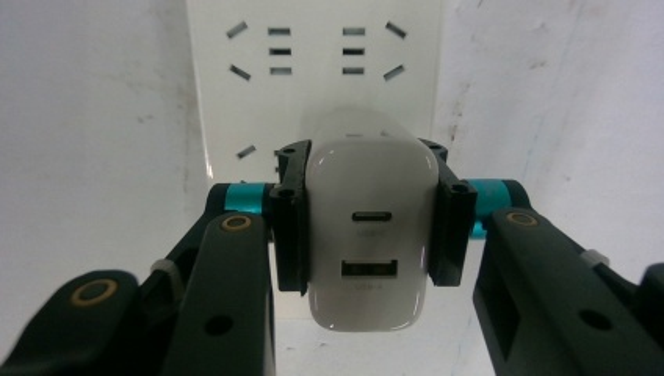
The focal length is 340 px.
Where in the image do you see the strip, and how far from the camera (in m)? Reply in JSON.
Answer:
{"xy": [313, 54], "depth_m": 0.117}

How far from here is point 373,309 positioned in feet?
0.32

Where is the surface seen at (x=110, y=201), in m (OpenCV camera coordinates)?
(-0.108, 0.007, 0.165)

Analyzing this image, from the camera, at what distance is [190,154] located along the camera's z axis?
0.518ft

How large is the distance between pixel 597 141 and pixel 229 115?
0.536ft

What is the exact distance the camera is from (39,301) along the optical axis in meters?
0.18

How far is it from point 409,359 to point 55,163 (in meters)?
0.21

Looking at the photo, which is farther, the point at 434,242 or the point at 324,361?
the point at 324,361

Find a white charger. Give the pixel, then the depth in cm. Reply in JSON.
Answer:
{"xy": [371, 235], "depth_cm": 9.0}

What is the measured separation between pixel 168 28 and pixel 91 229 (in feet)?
0.35

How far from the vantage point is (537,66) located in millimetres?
146

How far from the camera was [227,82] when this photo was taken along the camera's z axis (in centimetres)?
12.0

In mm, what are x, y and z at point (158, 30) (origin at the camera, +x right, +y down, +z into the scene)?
(-72, -65, 141)

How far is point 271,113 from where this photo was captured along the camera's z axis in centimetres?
12.3

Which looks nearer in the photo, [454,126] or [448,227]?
[448,227]

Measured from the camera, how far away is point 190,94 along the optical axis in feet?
0.49

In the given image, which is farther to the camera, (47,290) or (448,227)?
(47,290)

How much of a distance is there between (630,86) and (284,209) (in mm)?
165

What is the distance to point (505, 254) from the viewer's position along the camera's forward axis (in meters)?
0.07
